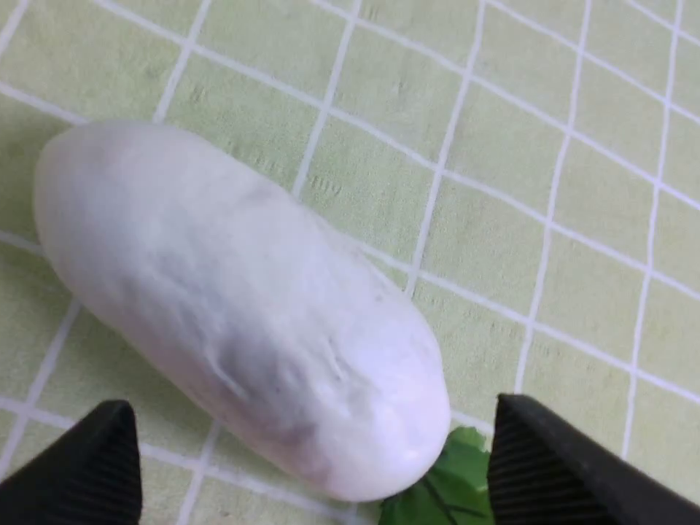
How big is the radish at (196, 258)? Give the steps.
Actual size ≈ 12.1 cm
Edge pixels: (52, 139), (436, 456)
Apparent size = √((436 - 52)² + (456 - 139)²) = 498 px
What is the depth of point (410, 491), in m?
0.184
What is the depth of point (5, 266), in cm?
17.3
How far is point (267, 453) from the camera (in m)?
0.159
